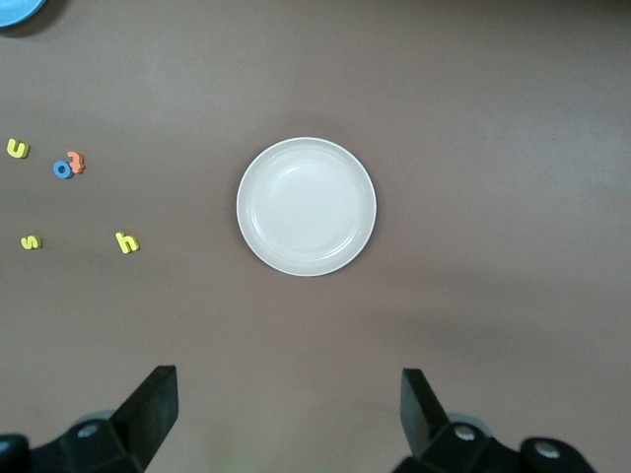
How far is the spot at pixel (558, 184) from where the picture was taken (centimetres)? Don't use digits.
fifty-five centimetres

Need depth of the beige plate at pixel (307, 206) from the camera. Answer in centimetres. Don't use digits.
fifty-six centimetres

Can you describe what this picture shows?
A white plate sits on a plain grey-brown surface with a few small colourful letters to its left, part of a blue object in the top left corner, and two black gripper fingers at the bottom.

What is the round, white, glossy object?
It is a plate.

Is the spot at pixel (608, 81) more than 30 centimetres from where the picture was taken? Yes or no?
yes

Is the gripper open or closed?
The gripper is open.

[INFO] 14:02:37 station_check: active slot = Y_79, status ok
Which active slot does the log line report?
Slot Y_79

